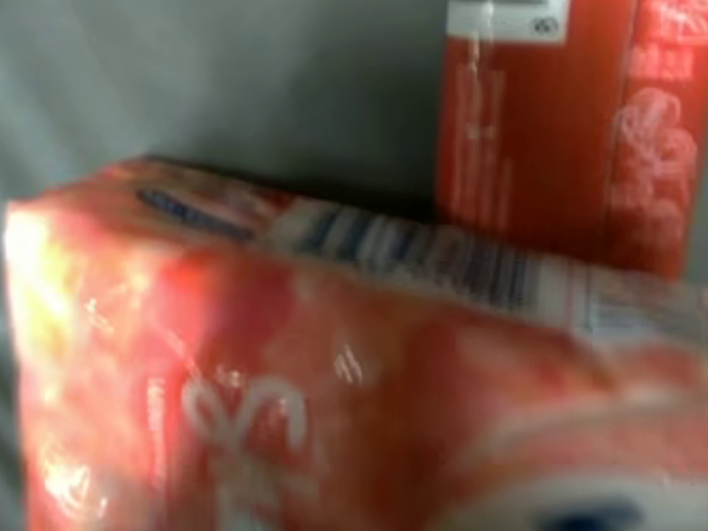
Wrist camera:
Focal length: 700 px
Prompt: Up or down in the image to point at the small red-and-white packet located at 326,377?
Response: up

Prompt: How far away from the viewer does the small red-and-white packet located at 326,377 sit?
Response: 6.4 cm

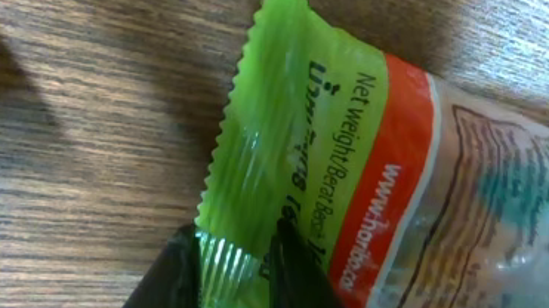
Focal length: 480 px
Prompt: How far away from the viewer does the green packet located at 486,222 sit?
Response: 9.6 cm

